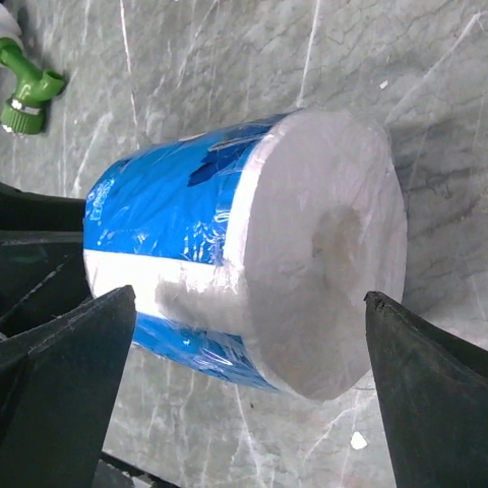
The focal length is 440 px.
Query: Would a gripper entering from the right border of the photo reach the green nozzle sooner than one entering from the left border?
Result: no
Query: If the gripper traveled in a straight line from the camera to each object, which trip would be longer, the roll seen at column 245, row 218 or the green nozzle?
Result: the green nozzle
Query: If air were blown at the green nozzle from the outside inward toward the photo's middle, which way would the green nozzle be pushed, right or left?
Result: right
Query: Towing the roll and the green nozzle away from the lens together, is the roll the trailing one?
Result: yes
